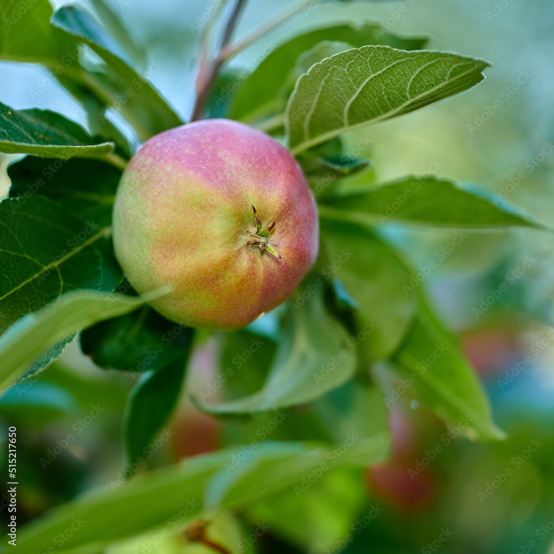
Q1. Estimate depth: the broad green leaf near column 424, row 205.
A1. 34.5 centimetres.

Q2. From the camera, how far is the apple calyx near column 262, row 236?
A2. I'd estimate 27.3 centimetres.

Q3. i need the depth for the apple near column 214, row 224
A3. Roughly 26.6 centimetres from the viewpoint.

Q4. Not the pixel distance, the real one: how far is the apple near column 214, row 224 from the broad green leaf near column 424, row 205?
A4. ~10.9 centimetres

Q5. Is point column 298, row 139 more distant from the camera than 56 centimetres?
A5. no

